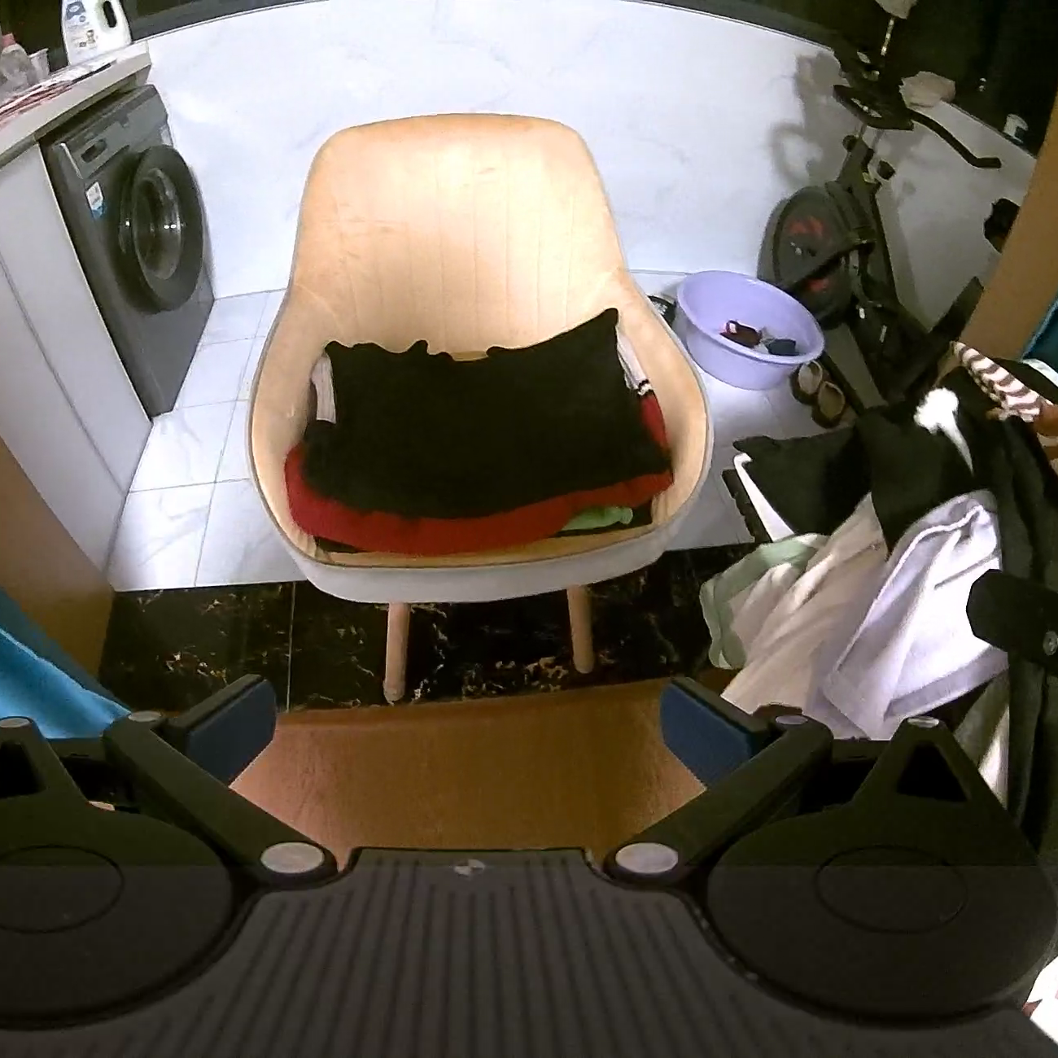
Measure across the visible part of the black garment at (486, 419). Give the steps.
Real size ~ 39.6 cm
Edges: (305, 442), (639, 401)
Size in pixels = sqrt((639 - 305)**2 + (442 - 401)**2) = 337 px
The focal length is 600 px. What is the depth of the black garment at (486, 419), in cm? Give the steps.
Distance = focal length * real size / size in pixels = 600 * 39.6 / 337 = 70.5 cm
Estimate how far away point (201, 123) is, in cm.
134.8
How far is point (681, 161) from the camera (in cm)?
160.4
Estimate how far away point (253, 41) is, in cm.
119.1
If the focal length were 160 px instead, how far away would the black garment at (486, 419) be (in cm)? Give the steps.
Distance = focal length * real size / size in pixels = 160 * 39.6 / 337 = 18.8 cm
